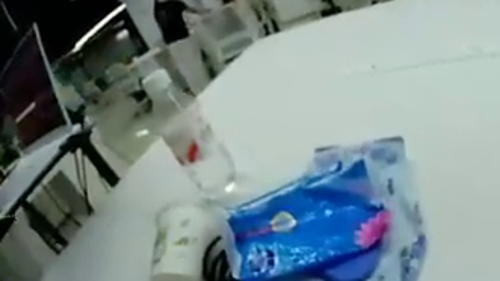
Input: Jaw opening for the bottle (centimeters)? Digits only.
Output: 5.4
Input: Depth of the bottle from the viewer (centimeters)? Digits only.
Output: 36.8
